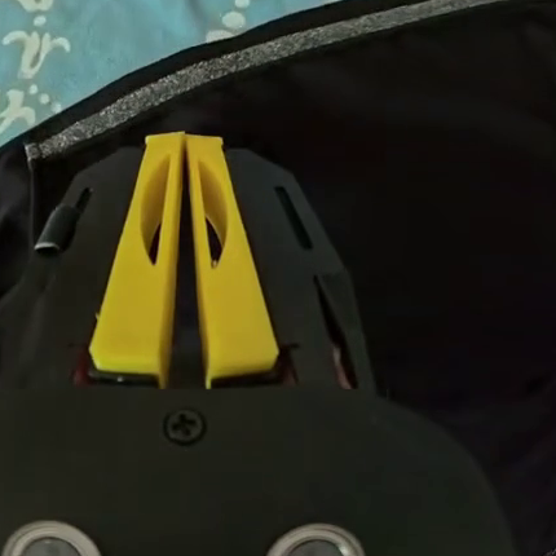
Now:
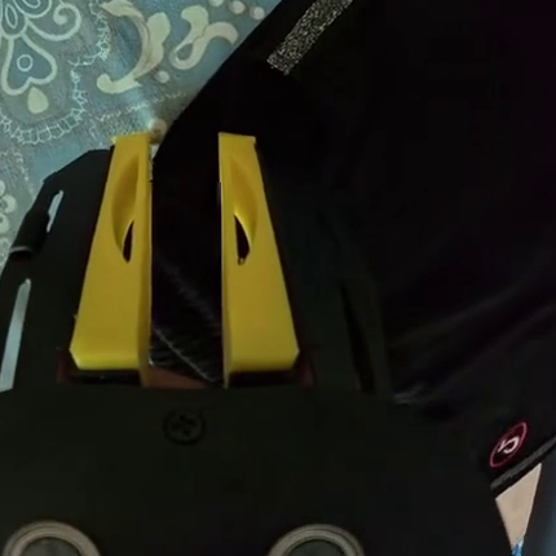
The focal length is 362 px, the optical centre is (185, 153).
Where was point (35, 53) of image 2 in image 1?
out of view
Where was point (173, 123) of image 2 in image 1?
out of view
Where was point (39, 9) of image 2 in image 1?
out of view
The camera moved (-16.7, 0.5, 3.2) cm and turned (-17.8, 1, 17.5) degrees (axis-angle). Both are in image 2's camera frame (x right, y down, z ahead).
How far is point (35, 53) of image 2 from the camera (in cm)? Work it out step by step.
Match in image 1: out of view, so can't triangulate
Estimated depth: about 22.5 cm
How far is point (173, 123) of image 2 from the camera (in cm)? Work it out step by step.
Match in image 1: out of view, so can't triangulate
Estimated depth: about 21.8 cm
